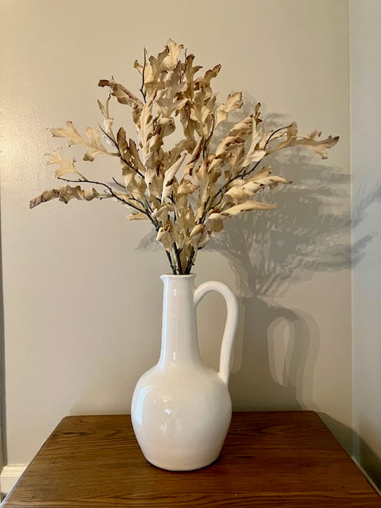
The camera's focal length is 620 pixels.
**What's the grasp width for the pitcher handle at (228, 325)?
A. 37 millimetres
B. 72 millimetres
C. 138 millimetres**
B

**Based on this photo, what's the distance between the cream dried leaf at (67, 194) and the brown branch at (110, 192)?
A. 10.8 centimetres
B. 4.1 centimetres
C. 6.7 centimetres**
A

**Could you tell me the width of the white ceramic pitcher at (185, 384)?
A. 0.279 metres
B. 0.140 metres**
B

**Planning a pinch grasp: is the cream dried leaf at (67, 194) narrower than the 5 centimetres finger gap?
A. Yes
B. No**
A

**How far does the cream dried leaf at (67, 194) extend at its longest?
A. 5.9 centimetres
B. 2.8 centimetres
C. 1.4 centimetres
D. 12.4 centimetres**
D

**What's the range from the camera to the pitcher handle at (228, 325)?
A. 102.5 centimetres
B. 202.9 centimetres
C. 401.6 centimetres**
A

